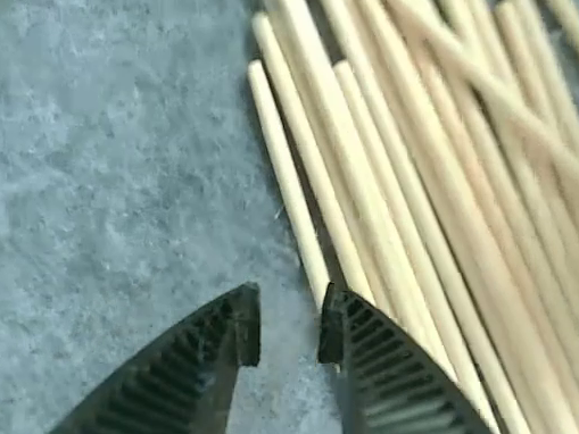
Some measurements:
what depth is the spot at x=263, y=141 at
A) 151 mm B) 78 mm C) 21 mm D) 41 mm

A

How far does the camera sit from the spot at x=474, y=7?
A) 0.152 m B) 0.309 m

A

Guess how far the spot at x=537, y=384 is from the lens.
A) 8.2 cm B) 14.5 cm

B

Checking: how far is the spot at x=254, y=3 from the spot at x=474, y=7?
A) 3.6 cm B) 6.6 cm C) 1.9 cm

B

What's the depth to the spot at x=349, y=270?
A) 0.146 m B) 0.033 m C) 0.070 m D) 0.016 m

A

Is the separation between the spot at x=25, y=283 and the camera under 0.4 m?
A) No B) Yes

B

